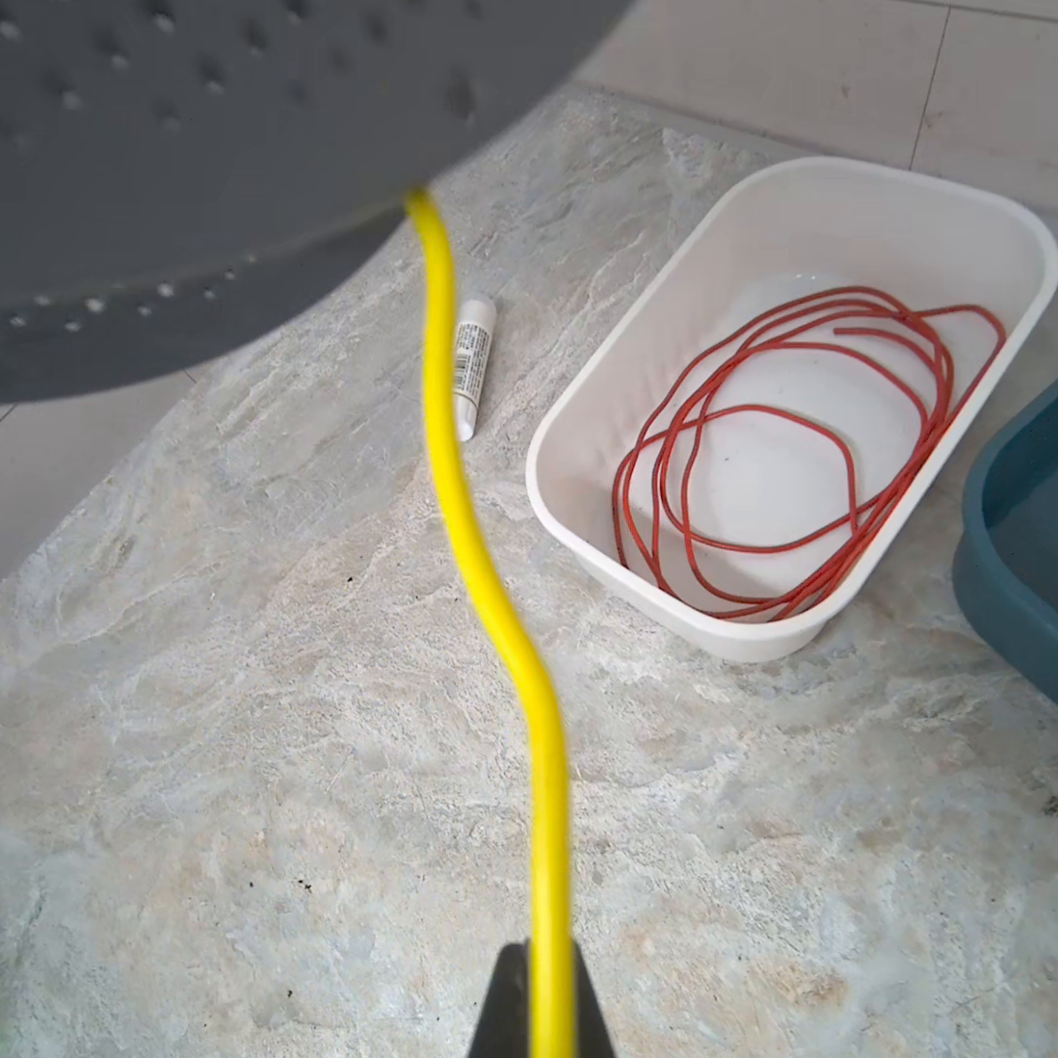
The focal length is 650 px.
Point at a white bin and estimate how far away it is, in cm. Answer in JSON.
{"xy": [814, 224], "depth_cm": 36.3}
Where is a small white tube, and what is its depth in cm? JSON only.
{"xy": [480, 313], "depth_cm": 42.8}
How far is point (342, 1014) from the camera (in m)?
0.30
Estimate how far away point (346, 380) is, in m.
0.47
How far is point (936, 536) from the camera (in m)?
0.32
